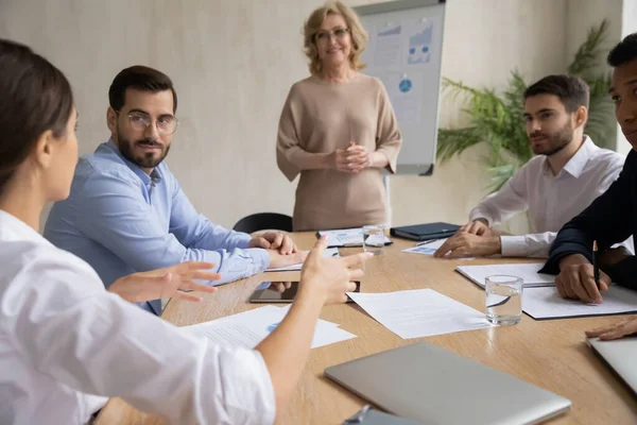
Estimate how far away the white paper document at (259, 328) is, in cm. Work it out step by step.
Edge pixels: (186, 330), (347, 331)
Real size across the line of sight ≈ 36.0 cm
Size in the image = √((347 − 186)² + (331 − 330)²) = 161 px
Focal length ≈ 530 px
Depth = focal length × real size ÷ size in the image = 530 × 36.0 ÷ 161 = 118.5 cm
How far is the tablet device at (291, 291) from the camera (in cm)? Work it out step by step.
Edge pixels: (252, 293), (360, 291)
Real size across the line of sight ≈ 30.0 cm
Size in the image = √((360 − 252)² + (293 − 291)²) = 108 px
Depth = focal length × real size ÷ size in the image = 530 × 30.0 ÷ 108 = 147.2 cm
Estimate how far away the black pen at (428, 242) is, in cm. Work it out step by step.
Edge pixels: (416, 245), (443, 239)
Real size across the line of sight ≈ 11.4 cm
Size in the image = √((443 − 416)² + (245 − 239)²) = 28 px
Depth = focal length × real size ÷ size in the image = 530 × 11.4 ÷ 28 = 215.8 cm
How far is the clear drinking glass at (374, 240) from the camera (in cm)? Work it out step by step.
Edge pixels: (374, 225), (374, 254)
Real size across the line of sight ≈ 11.3 cm
Size in the image = 254 − 225 = 29 px
Depth = focal length × real size ÷ size in the image = 530 × 11.3 ÷ 29 = 206.5 cm
